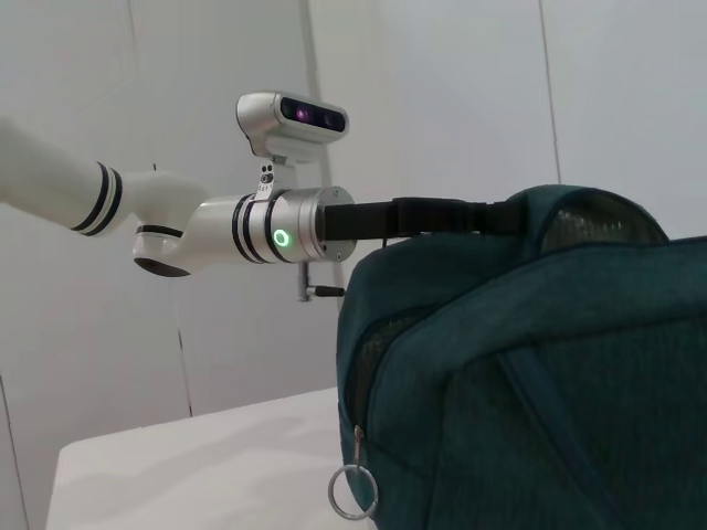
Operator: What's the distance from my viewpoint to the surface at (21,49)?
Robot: about 1.397 m
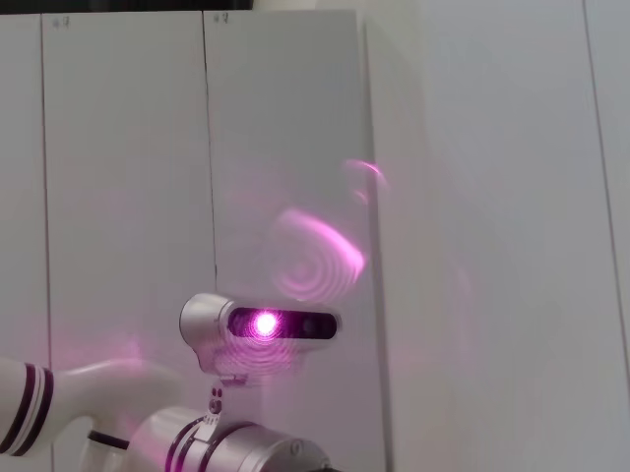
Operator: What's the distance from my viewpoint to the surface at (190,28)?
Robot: about 1.420 m
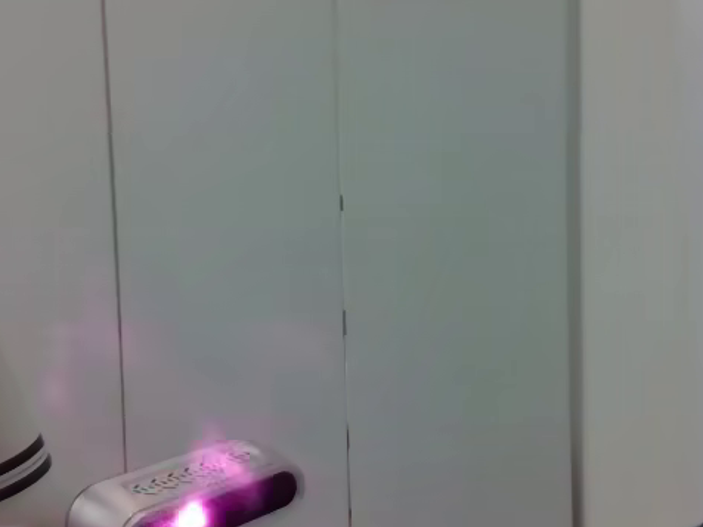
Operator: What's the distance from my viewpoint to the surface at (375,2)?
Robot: about 1.461 m
